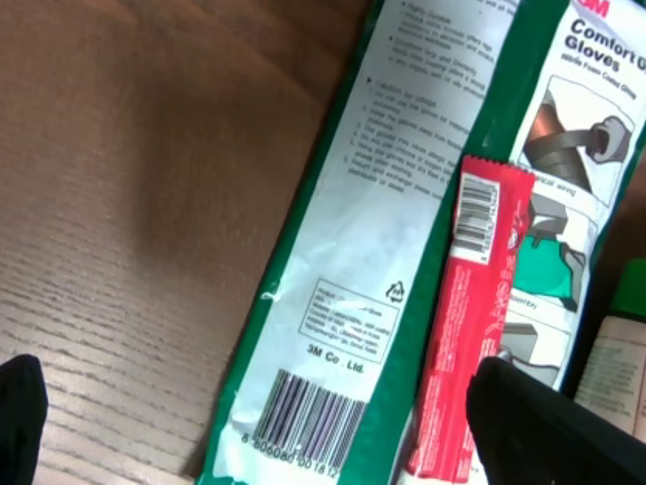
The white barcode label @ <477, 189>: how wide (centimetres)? Somewhere near 1.5 centimetres.
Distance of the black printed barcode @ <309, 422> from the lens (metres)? Depth: 0.191 metres.
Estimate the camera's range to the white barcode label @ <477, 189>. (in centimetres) About 19.4 centimetres.
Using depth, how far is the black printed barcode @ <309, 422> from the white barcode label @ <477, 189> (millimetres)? Best guess: 110 millimetres.
